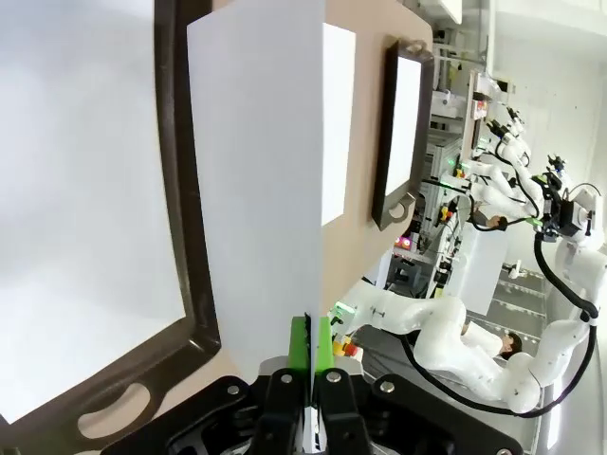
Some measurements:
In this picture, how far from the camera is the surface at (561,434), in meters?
2.192 m
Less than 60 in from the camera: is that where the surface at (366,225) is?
Yes
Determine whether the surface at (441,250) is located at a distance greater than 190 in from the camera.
No
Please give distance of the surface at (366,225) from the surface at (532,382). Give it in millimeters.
689 mm
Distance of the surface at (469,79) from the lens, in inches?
68.3 in
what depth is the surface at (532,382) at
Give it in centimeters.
74.5 cm
